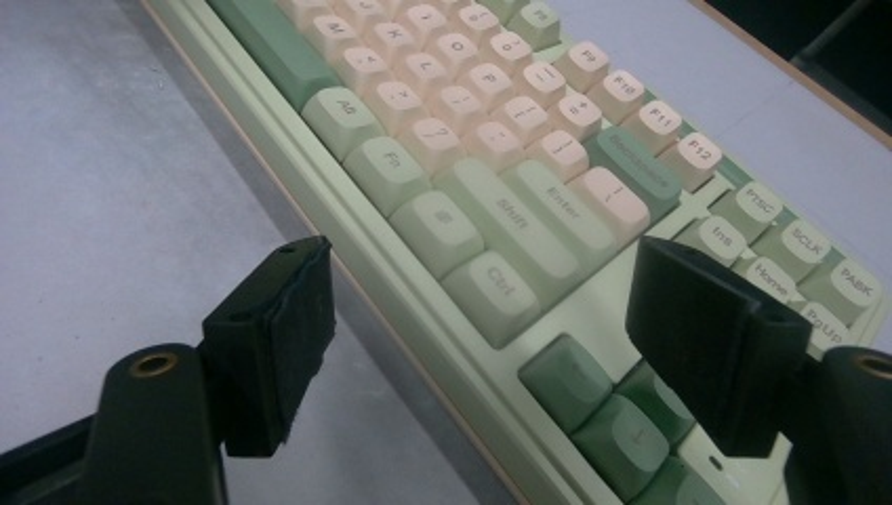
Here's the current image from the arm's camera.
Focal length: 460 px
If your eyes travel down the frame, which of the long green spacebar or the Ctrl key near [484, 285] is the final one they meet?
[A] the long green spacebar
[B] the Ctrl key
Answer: [B]
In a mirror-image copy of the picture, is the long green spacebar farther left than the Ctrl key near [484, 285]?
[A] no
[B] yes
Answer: [A]
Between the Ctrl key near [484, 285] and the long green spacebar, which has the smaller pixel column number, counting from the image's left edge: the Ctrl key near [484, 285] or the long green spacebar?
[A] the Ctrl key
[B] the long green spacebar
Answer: [B]
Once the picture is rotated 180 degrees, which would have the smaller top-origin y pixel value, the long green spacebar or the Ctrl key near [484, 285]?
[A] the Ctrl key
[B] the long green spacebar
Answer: [A]
